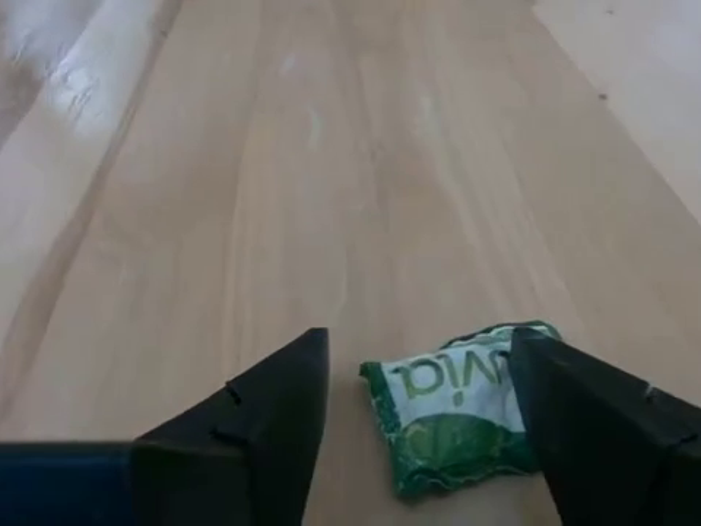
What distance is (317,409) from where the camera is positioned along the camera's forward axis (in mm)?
92

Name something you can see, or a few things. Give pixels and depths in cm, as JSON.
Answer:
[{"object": "green packet", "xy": [459, 409], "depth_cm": 9.6}]

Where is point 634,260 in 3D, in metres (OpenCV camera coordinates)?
(0.074, -0.001, 0.119)

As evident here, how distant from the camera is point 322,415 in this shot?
0.10 m

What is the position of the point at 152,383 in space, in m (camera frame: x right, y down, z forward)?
(-0.044, 0.027, 0.106)

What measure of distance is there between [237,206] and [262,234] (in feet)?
0.05

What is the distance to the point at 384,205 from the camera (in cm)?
13.7

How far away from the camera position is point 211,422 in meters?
0.06

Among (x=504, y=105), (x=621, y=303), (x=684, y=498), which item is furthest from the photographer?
(x=504, y=105)

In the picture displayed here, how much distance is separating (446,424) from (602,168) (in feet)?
0.32

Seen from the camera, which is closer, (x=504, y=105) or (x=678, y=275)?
(x=678, y=275)

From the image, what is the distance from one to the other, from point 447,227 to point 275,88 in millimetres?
93

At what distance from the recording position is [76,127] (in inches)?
6.73

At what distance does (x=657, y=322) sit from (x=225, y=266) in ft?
0.35

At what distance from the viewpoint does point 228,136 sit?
0.533 ft

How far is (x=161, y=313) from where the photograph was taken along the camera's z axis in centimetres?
11.8

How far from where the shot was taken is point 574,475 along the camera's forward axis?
7.7 cm

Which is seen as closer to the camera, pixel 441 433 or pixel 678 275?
pixel 441 433
